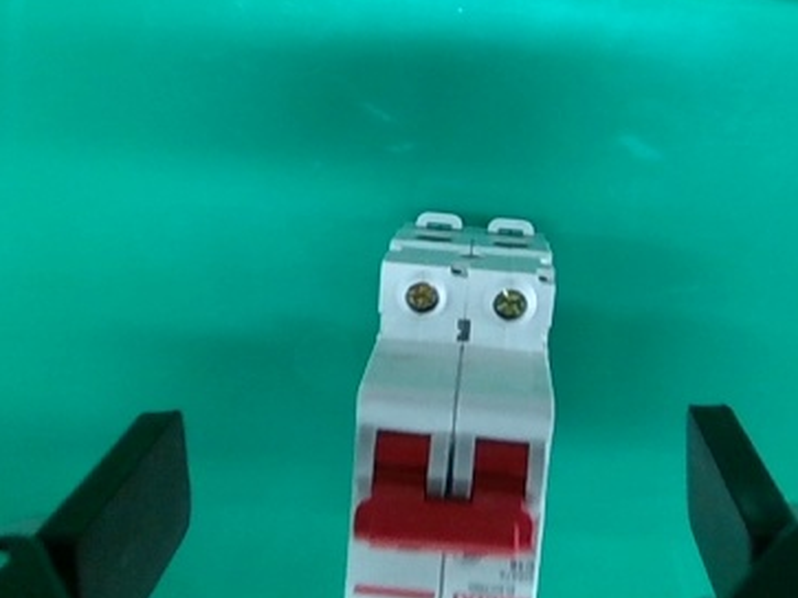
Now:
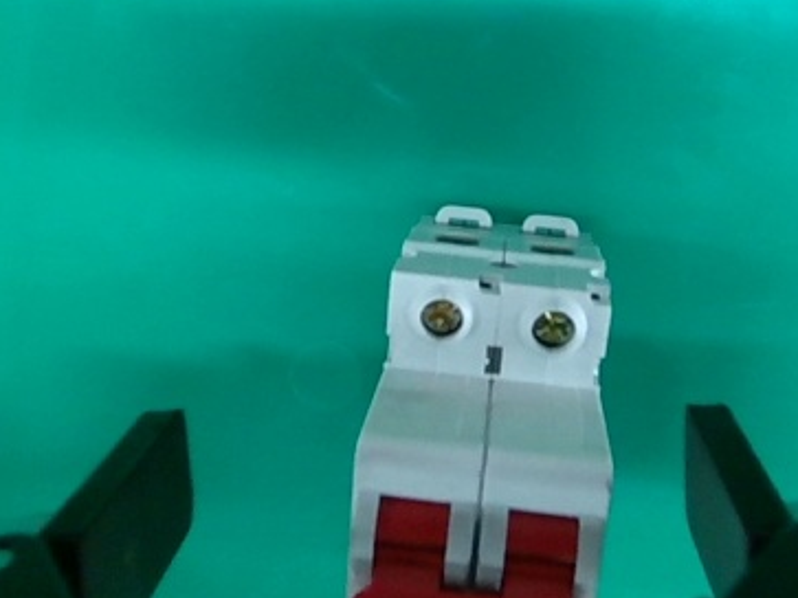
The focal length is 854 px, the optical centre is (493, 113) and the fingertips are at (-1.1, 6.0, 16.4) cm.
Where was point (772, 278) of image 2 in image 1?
[694, 267]
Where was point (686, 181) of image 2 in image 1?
[621, 188]
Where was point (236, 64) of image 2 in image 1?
[249, 96]
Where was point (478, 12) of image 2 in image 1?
[449, 53]
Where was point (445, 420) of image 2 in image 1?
[426, 373]
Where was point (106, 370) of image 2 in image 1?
[143, 351]
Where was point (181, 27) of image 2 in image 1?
[202, 66]
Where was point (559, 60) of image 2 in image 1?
[516, 91]
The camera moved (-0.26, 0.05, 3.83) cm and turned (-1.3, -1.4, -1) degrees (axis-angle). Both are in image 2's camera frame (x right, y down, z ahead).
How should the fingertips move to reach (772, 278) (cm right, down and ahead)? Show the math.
Match in image 1: (694, 267)
Lens distortion: small
Without the rotation = (694, 267) rotated by (1.3, 1.4, 1) degrees = (713, 252)
Disparity in x = 713 - 772 = -59 px
Pixels from centre = 713 - 493 = 220 px
Depth = (focal length * move right - pixels from centre * move ahead) / disparity = (854 * (-0.26) - 220 * 3.83) / (-59) = (-222.04 - 842.6) / (-59) = -1064.64 / (-59) = 18.0 cm
Right of the camera = (x - centre x) * depth / focal length = (772 - 493) * 18.0 / 854 = 5.9 cm
Down from the camera = (y - centre y) * depth / focal length = (278 - 113) * 18.0 / 854 = 3.5 cm
Offset = (right, down, depth) - fingertips = (5.9, 3.5, 18.0) - (-1.1, 6.0, 16.4) = (7.0, -2.5, 1.6) cm
Would closing now pinch that exact spot? no
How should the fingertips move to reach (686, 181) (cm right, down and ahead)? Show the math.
Match in image 1: (621, 188)
Lens distortion: small
Without the rotation = (621, 188) rotated by (1.3, 1.4, 1) degrees = (641, 171)
Disparity in x = 641 - 686 = -45 px
Pixels from centre = 641 - 493 = 148 px
Depth = (focal length * move right - pixels from centre * move ahead) / disparity = (854 * (-0.26) - 148 * 3.83) / (-45) = (-222.04 - 566.84) / (-45) = -788.88 / (-45) = 17.5 cm
Right of the camera = (x - centre x) * depth / focal length = (686 - 493) * 17.5 / 854 = 4.0 cm
Down from the camera = (y - centre y) * depth / focal length = (181 - 113) * 17.5 / 854 = 1.4 cm
Offset = (right, down, depth) - fingertips = (4.0, 1.4, 17.5) - (-1.1, 6.0, 16.4) = (5.1, -4.6, 1.1) cm
Would closing now pinch that exact spot? no
